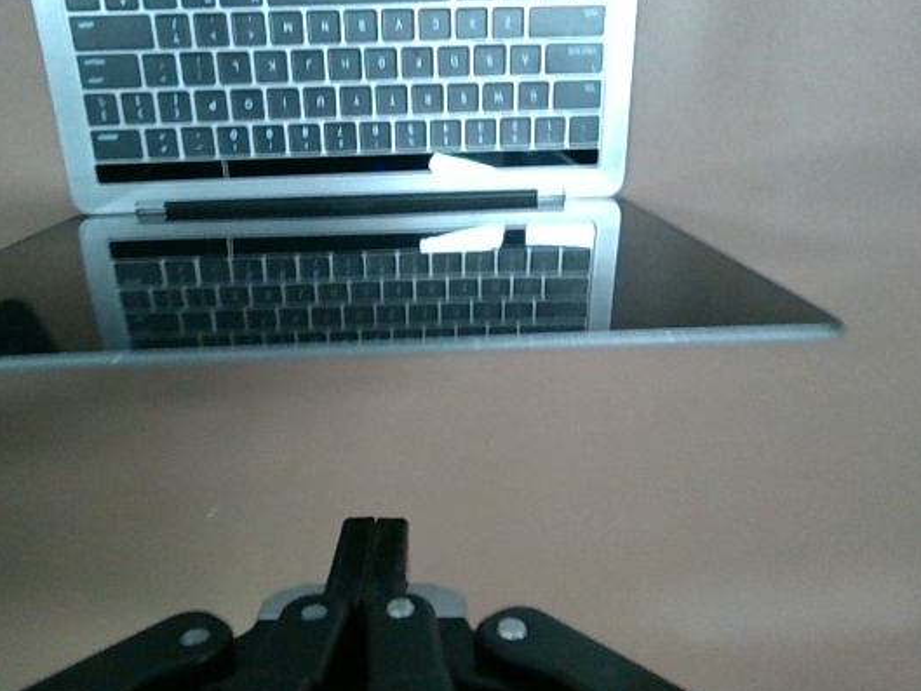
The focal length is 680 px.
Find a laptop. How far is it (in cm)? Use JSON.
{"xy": [267, 44], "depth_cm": 34.4}
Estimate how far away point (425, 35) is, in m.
0.347
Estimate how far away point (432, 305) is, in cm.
25.3
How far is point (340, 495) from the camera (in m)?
0.444
